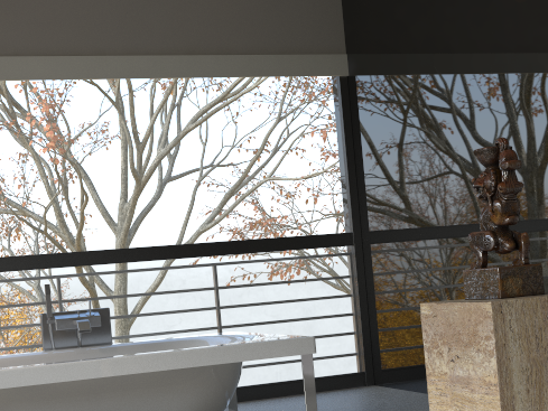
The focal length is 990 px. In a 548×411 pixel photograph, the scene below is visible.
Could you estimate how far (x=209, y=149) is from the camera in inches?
340

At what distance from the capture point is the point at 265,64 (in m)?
6.83

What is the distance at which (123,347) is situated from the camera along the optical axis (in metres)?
5.60

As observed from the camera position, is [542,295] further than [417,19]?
No

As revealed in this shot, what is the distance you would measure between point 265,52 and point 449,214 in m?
1.87

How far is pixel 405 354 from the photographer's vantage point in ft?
21.1

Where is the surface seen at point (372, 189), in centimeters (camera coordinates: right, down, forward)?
(67, -10, 677)

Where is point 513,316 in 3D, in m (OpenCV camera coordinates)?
(0.52, 0.24, 2.17)

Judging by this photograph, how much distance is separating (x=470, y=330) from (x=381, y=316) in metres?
4.54

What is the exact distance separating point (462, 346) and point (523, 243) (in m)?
0.28

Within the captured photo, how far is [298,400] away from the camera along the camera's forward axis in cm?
641

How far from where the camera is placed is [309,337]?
4.75 meters

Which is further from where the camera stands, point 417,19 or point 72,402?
point 417,19

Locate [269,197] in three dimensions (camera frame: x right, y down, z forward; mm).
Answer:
(-40, -67, 8805)

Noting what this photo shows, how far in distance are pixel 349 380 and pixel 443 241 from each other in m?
1.46

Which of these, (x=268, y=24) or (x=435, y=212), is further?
(x=268, y=24)

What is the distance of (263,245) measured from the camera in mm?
6744

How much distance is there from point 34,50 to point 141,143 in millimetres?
12115

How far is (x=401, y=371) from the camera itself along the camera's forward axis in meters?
6.50

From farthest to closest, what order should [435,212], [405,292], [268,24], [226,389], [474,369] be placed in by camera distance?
1. [268,24]
2. [405,292]
3. [435,212]
4. [226,389]
5. [474,369]

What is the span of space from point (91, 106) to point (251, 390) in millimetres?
2981

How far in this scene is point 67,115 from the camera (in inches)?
326

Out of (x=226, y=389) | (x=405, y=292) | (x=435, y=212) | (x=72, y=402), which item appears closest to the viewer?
(x=72, y=402)
